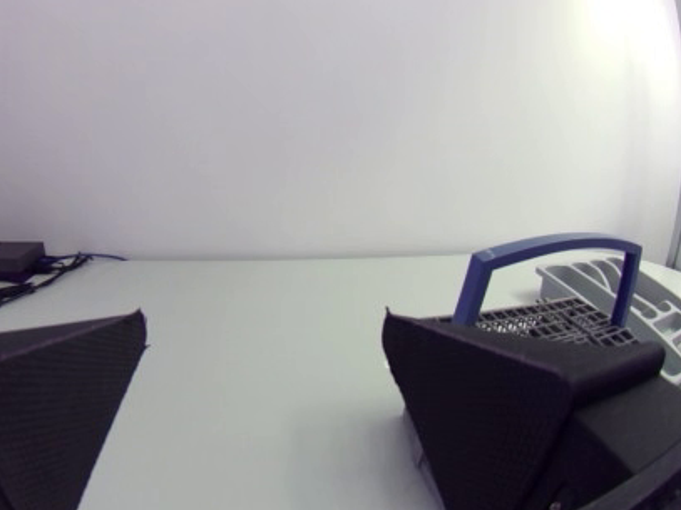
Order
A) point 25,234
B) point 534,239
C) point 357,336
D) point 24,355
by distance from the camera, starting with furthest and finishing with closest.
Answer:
point 25,234 → point 357,336 → point 534,239 → point 24,355

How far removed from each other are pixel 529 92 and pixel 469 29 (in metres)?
0.213

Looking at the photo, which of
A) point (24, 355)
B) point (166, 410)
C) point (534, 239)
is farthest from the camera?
point (166, 410)

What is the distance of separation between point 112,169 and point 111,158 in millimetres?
25

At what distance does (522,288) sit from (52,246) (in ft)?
3.357

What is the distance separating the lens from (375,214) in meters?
0.806

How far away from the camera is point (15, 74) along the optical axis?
1.749ft

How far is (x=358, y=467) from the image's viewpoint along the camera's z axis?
31.5 centimetres

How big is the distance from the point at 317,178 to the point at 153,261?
0.393m

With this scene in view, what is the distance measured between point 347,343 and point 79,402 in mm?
466

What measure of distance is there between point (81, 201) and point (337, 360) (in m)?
0.635

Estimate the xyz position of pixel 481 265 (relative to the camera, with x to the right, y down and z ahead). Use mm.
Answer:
(95, 8, 242)

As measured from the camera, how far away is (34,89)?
560 mm

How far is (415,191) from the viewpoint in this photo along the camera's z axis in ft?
2.642

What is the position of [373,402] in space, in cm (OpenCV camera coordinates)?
(4.3, 16.5, 40.5)

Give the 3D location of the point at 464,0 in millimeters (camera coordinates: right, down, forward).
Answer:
(305, -542, 673)

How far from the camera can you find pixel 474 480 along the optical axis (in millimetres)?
67

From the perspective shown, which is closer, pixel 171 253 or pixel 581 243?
pixel 581 243

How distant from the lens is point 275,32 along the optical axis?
636mm

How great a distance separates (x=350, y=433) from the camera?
0.356 m

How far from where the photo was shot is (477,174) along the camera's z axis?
0.819 metres

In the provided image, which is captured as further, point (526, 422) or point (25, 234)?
point (25, 234)
